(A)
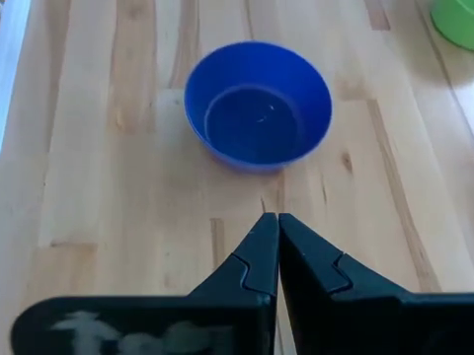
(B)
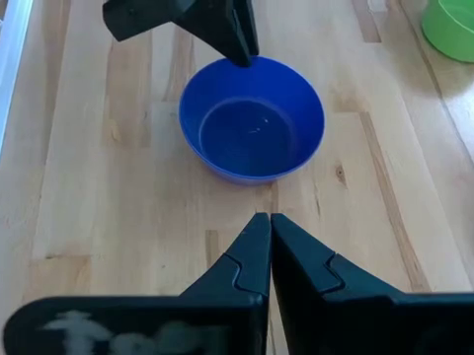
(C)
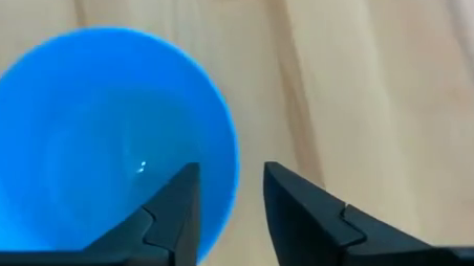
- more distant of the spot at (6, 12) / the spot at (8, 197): the spot at (6, 12)
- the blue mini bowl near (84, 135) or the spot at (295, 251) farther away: the blue mini bowl near (84, 135)
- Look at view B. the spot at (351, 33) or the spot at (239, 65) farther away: the spot at (351, 33)
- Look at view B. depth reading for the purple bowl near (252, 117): 31 cm
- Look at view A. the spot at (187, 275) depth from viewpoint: 24 cm
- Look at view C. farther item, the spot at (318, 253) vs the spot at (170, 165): the spot at (170, 165)
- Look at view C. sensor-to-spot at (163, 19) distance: 19 cm
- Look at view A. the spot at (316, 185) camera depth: 28 cm
